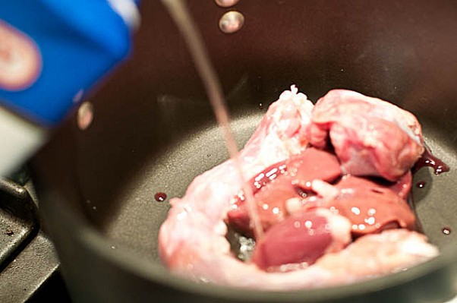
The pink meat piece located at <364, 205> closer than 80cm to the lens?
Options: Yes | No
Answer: Yes
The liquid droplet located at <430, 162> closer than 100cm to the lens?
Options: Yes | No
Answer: Yes
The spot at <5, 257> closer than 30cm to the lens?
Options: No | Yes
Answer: No
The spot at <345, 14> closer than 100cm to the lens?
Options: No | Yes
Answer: Yes
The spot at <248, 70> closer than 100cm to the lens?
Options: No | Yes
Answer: Yes
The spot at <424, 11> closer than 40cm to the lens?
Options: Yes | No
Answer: No
